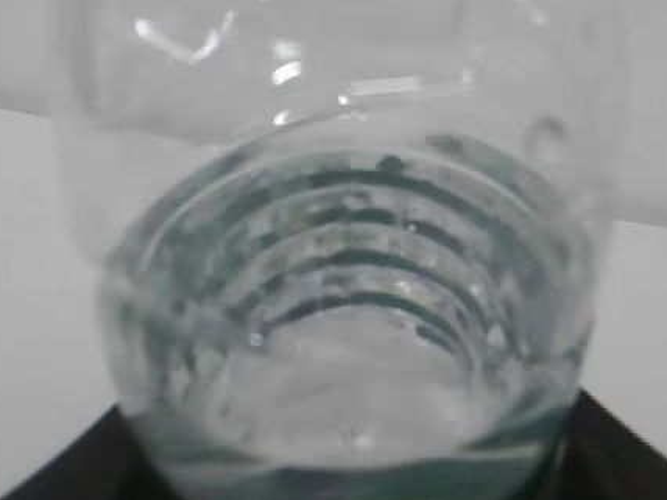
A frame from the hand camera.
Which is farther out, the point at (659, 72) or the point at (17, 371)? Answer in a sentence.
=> That would be the point at (659, 72).
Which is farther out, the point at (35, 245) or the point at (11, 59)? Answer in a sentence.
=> That would be the point at (11, 59).
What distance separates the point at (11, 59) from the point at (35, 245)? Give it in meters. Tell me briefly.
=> About 0.168 m apart.
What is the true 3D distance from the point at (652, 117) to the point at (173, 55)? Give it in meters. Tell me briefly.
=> Best guess: 0.226 m.
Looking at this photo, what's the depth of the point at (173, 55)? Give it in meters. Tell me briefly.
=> 0.330 m, roughly.
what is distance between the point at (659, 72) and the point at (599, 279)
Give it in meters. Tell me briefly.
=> Approximately 0.101 m.
